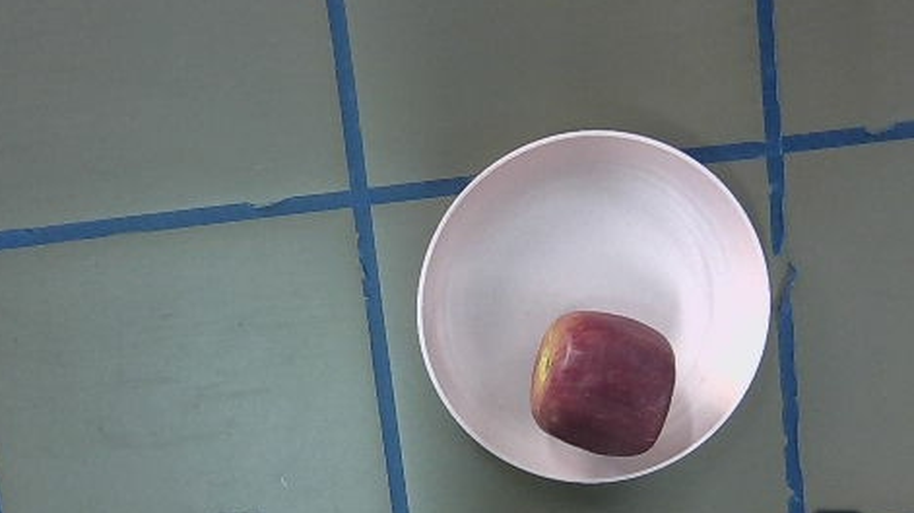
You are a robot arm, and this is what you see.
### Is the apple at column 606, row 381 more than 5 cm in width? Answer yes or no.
yes

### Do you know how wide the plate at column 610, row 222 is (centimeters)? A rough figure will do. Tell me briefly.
Side to side, the width of the plate at column 610, row 222 is about 19 cm.

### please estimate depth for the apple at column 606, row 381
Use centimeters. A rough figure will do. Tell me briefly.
Along the camera's viewing axis, the apple at column 606, row 381 is 45 cm out.

